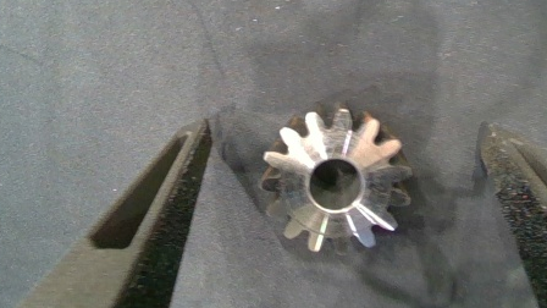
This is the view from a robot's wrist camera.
What's the distance between point (412,285) and point (45,218) (centimetres)? Just the number.
13.6

Please verify whether the lens is less than 20 cm from point (189,275). Write 1 for yes and 0 for no.
1

Depth to point (300,229), please. Measure in centimetres. Just the number.
11.4

What's the camera's distance to point (213,205) (centimetres)? Just the number.
14.4

Let me know whether point (517,190) is farther from the camera than 15 cm. Write 1 for yes and 0 for no.
0

Point (412,285) is how far from the camera (centimetres)? Just the number.
14.1

